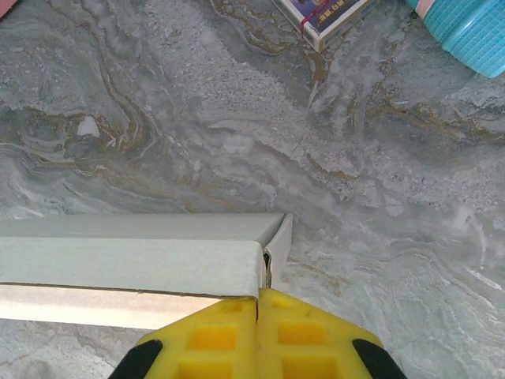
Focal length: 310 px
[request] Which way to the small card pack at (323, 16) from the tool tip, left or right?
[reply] right
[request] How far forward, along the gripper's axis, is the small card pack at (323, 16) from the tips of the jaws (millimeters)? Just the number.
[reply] 180
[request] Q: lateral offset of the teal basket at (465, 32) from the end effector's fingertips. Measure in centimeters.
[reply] 13.0 right
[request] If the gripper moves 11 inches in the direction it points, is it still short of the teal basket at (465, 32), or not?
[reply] No
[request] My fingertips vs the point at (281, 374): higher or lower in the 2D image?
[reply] Higher
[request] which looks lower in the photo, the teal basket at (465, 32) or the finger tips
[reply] The finger tips
